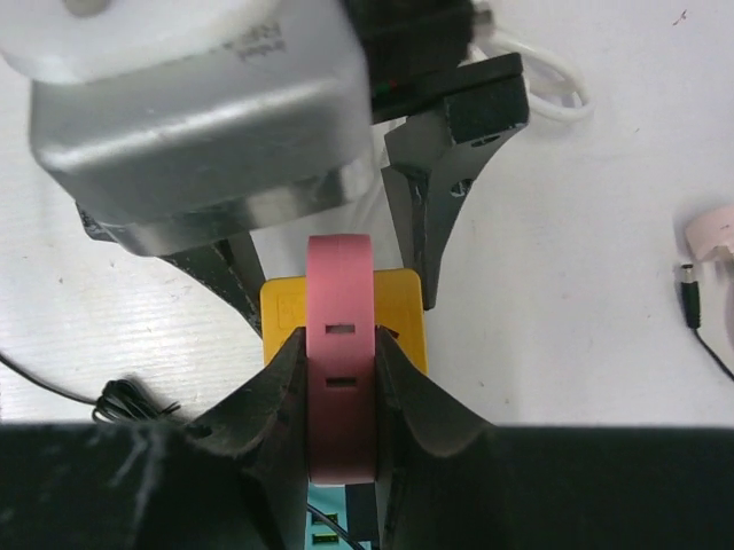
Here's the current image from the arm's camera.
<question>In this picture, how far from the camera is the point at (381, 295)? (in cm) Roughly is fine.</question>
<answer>That's 17 centimetres.</answer>
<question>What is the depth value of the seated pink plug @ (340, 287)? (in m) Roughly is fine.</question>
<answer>About 0.11 metres.</answer>
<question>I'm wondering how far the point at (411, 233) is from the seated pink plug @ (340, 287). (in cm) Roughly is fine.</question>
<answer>Roughly 9 centimetres.</answer>
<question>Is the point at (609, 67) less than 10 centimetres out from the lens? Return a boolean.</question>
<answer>False</answer>
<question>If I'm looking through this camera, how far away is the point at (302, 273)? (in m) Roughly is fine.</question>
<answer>Approximately 0.26 metres.</answer>
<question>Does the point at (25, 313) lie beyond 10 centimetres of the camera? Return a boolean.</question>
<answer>True</answer>
